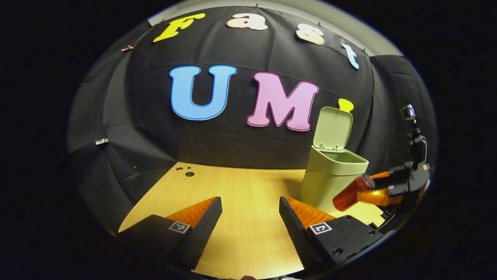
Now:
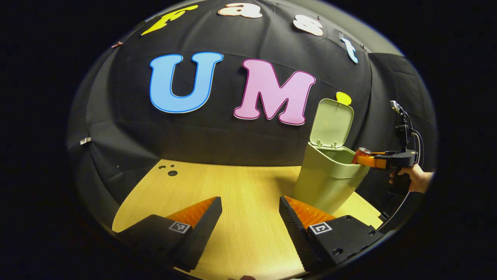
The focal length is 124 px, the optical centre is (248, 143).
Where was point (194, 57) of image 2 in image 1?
[211, 70]
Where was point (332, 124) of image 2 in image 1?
[333, 129]
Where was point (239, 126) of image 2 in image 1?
[252, 133]
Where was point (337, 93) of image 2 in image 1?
[340, 100]
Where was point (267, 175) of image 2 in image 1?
[276, 177]
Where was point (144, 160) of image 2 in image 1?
[162, 162]
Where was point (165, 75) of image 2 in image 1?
[185, 85]
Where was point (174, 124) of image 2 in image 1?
[193, 129]
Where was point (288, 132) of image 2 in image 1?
[295, 137]
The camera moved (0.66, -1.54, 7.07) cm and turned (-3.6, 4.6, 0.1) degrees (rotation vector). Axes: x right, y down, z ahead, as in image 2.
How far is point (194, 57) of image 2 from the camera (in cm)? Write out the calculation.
In image 1: (211, 70)
Lens distortion: too large to triangulate
Depth ≈ 34.5 cm
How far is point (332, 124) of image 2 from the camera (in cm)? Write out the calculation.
In image 1: (333, 129)
Lens distortion: too large to triangulate
Depth ≈ 40.1 cm
